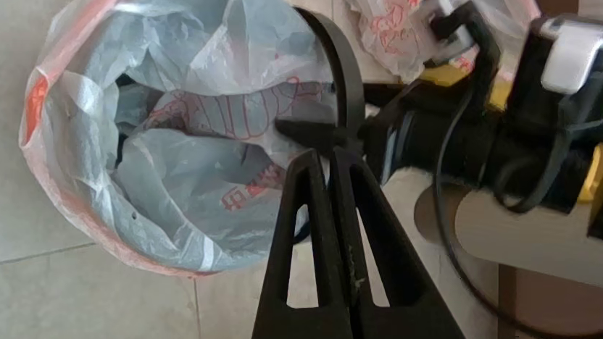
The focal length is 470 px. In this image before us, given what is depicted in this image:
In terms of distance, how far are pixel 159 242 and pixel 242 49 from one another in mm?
174

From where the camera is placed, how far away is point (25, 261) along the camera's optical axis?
54.7 cm

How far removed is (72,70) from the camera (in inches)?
12.38

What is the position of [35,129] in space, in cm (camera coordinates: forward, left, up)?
(31.1, 17.9, 2.7)

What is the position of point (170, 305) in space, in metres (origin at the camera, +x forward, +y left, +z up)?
(0.667, 0.189, -0.196)

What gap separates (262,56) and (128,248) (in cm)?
19.6

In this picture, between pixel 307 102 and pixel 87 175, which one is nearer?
pixel 87 175

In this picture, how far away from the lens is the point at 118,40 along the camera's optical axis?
0.335m

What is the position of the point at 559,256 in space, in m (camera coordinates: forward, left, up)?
(0.778, -0.423, -0.143)

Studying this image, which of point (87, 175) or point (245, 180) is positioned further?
point (245, 180)

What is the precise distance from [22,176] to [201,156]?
255 mm

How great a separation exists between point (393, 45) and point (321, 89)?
1.411 ft

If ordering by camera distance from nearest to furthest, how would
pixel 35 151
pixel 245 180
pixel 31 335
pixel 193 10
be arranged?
pixel 35 151 → pixel 193 10 → pixel 245 180 → pixel 31 335

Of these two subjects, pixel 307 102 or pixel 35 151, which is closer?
pixel 35 151

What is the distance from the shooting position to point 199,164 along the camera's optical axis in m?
0.438

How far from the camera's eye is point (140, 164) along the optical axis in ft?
1.373

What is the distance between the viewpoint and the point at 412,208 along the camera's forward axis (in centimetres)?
98.8

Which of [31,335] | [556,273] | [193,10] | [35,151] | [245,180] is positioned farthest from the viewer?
[556,273]

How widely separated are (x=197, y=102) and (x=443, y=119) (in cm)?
23.8

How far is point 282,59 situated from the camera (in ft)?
1.390

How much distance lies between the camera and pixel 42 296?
56.1 cm

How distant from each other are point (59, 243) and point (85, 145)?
318 millimetres

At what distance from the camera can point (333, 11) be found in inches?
32.46
